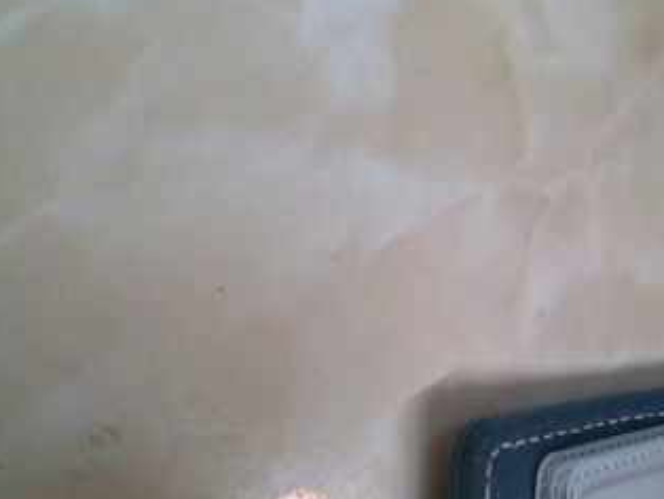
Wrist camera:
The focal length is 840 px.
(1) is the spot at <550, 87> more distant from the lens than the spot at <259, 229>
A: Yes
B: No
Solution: A: Yes
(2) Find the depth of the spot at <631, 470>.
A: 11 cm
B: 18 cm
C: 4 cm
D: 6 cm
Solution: A: 11 cm
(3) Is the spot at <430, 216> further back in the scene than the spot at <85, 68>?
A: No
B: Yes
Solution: B: Yes
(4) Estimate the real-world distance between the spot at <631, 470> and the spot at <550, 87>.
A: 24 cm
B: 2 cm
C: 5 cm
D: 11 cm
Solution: C: 5 cm
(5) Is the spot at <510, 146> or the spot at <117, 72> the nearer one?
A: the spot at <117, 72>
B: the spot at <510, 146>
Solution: A: the spot at <117, 72>
